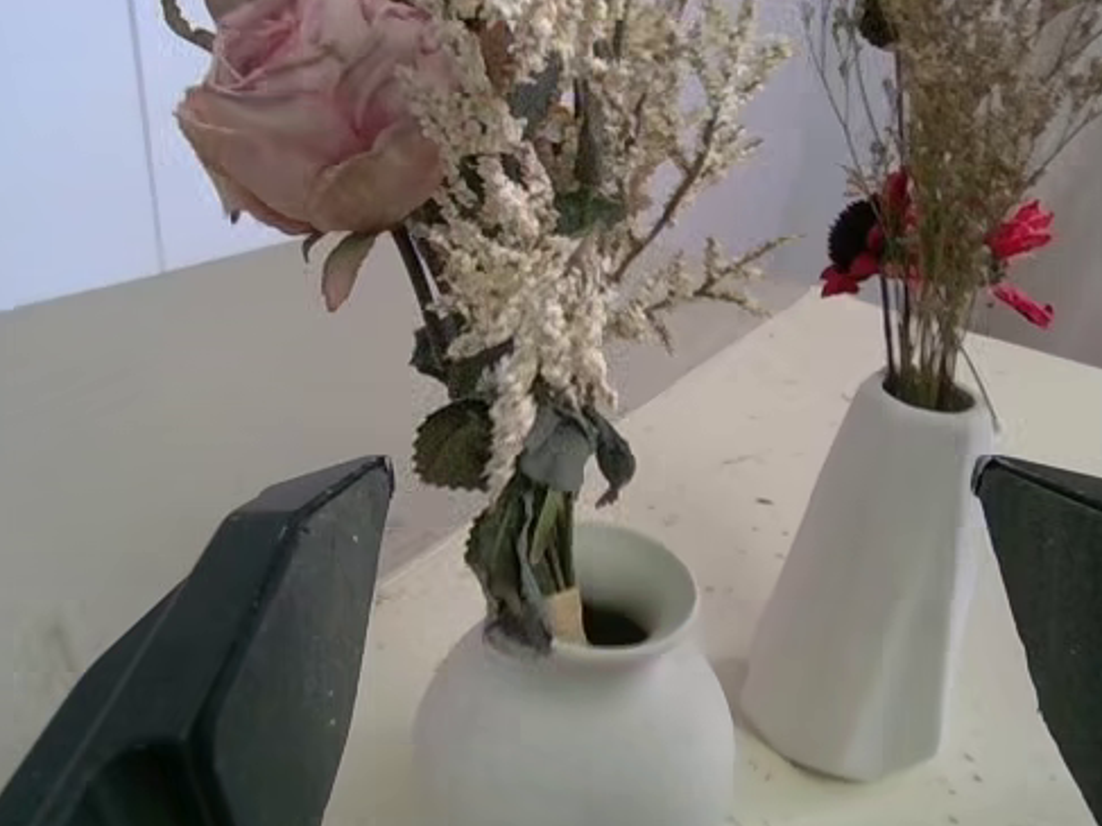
(1) Estimate depth: the vase at <856, 639>. I need it in millimetres.
Solution: 299 mm
(2) Set the gripper width for the vase at <856, 639>: how wide is it? I need it in millimetres.
Solution: 60 mm
